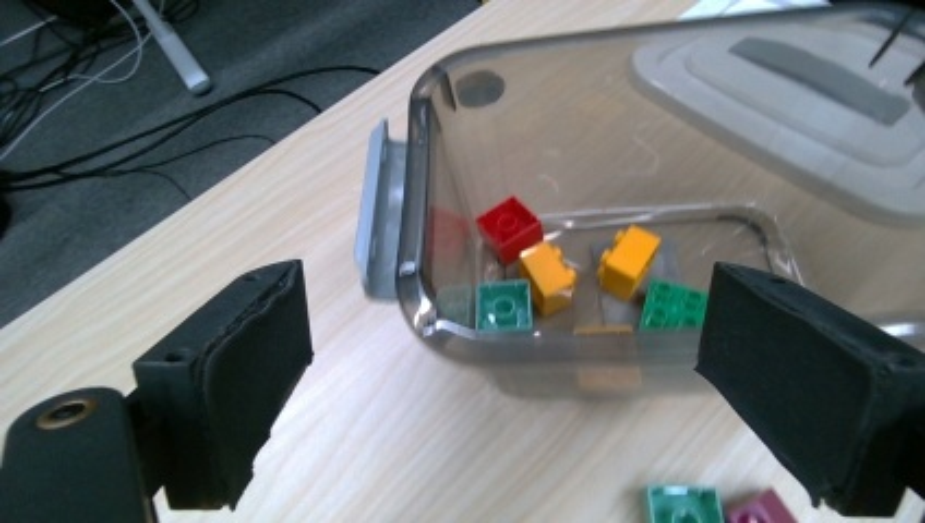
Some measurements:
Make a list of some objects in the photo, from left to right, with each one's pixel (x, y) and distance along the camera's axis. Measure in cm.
- green toy block: [502, 306]; 28.2 cm
- red toy block: [509, 227]; 30.8 cm
- orange toy block: [553, 284]; 27.4 cm
- orange toy block: [622, 266]; 26.9 cm
- green toy block: [668, 306]; 26.5 cm
- clear plastic container: [790, 144]; 27.7 cm

